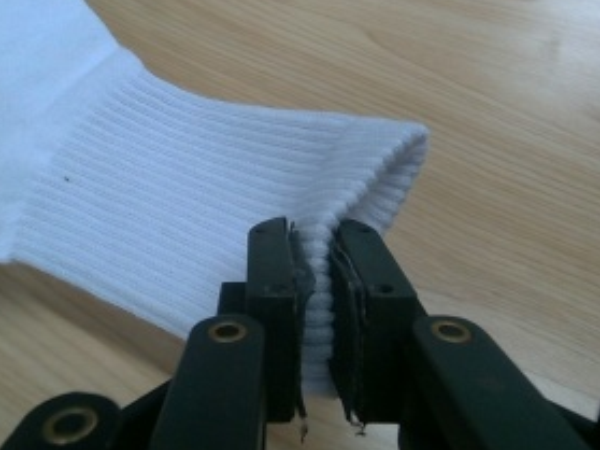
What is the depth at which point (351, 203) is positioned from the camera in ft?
0.321

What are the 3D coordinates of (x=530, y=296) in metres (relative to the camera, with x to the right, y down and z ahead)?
(0.072, 0.022, 0.151)

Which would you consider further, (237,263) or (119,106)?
(119,106)

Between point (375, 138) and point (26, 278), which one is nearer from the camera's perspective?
point (375, 138)

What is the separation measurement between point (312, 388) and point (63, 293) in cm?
10.6

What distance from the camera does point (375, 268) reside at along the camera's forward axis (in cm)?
8.2

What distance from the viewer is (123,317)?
0.150 meters

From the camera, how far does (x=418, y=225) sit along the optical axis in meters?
0.163

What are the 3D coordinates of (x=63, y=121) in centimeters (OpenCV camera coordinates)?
(-7.9, -3.5, 15.1)

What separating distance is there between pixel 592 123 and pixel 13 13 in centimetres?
22.5

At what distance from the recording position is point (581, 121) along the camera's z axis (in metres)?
0.182

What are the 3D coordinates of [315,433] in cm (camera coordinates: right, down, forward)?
(0.4, 6.0, 13.4)

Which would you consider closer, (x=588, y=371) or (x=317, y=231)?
(x=317, y=231)

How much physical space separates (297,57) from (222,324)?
0.158m

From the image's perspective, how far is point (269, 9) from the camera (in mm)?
216

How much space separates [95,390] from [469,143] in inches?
6.11

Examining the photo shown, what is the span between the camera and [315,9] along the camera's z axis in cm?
21.5

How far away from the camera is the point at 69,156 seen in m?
0.140

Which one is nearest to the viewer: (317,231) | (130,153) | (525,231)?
(317,231)

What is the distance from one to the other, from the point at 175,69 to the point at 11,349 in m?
0.128

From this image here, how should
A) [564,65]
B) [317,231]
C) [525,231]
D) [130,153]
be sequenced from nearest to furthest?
[317,231] → [130,153] → [525,231] → [564,65]

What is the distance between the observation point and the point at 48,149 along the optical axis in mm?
142

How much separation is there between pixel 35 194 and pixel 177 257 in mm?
53
